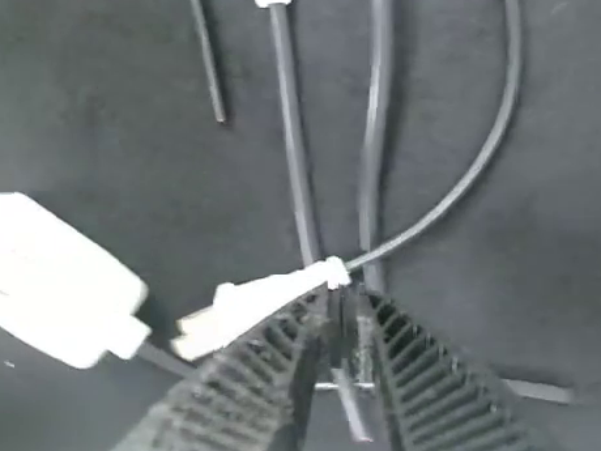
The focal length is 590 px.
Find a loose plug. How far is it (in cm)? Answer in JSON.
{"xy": [254, 298], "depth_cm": 17.6}
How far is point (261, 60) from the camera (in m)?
0.175
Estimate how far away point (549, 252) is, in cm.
17.6
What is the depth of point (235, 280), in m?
0.182
